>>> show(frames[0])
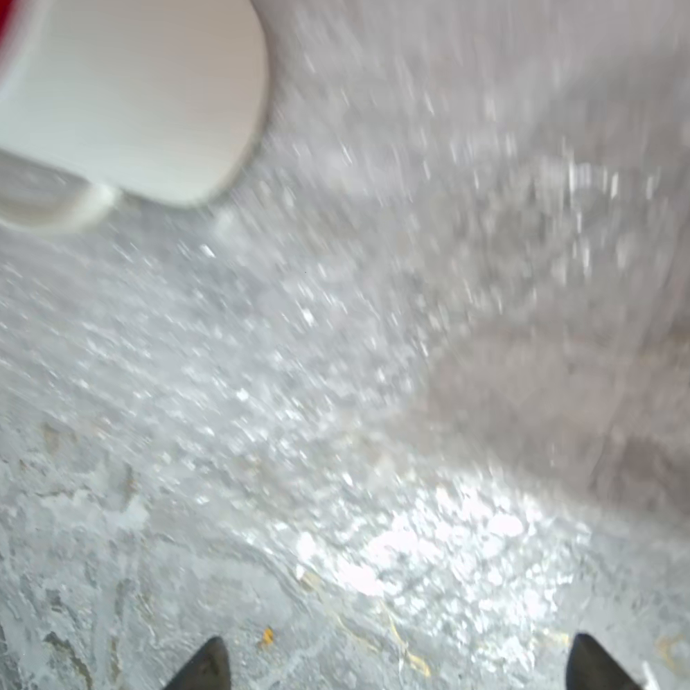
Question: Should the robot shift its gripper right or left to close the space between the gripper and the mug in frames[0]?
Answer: Left.

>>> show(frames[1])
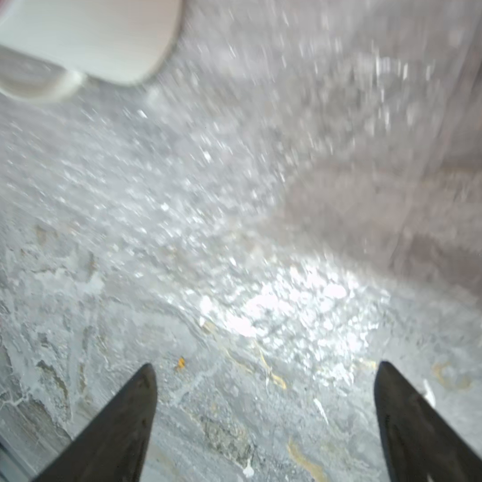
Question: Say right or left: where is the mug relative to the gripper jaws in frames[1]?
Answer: Left.

